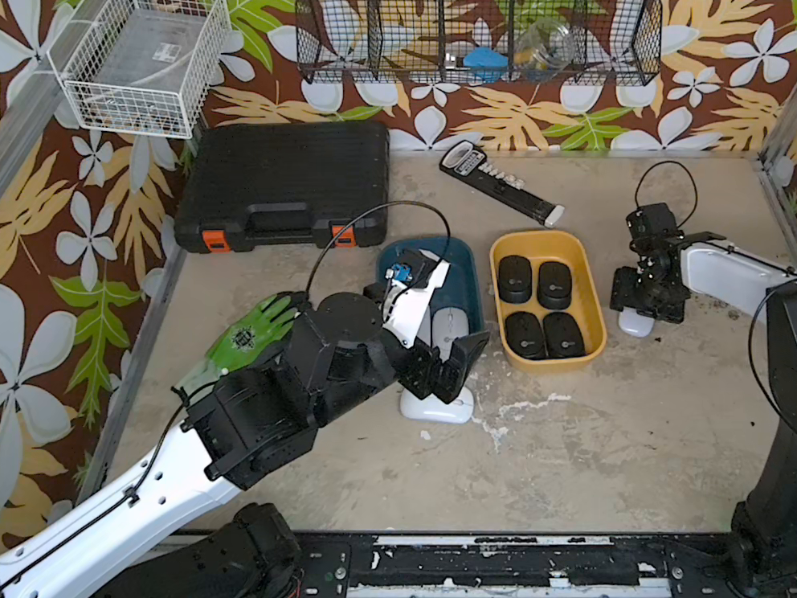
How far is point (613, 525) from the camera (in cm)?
79.9
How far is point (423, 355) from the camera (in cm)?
57.3
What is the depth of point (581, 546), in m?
0.79
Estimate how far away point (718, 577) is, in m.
0.75
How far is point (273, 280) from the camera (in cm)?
104.0
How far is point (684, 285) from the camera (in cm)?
72.9
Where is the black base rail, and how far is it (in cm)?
(676, 568), 75.4 cm
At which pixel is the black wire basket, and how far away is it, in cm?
(374, 18), 97.8 cm
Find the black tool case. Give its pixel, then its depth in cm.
(247, 182), 108.0 cm
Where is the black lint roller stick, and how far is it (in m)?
(463, 158), 1.209 m
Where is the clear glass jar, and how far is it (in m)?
(542, 41), 1.004 m
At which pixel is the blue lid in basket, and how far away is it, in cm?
(486, 64), 95.6 cm
